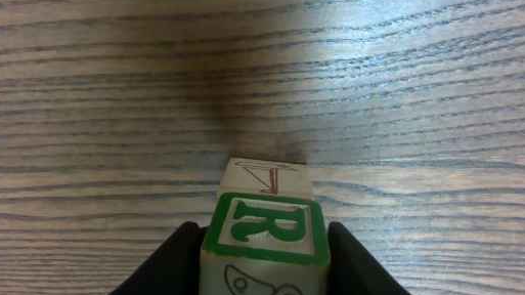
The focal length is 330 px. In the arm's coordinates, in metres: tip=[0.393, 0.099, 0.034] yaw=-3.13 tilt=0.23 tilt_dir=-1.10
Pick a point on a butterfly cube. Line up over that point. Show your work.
Butterfly cube: at (265, 254)
Spot straight below the gripper: (250, 241)
Offset right in the image ≈ 0.005 m
Offset up in the image ≈ 0.009 m, after correcting for the viewing angle (in raw pixels, the point is below the landing spot)
Image right, in the arm's axes = (cos(yaw), sin(yaw)) = (cos(-3.13), sin(-3.13)) = (-1.000, -0.012)
Image up, in the arm's axes = (-sin(yaw), cos(yaw)) = (0.012, -1.000)
Move = offset right × image right + offset up × image up = 0.005 × (-1.000, -0.012) + 0.009 × (0.012, -1.000) = (-0.005, -0.009) m
New position = tip + move = (0.393, 0.099) + (-0.005, -0.009) = (0.388, 0.090) m
Distance to move = √((-0.005)² + (-0.009)²) = 0.010 m
Lined up already (within 0.02 m)? 0.010 < 0.02, so yes
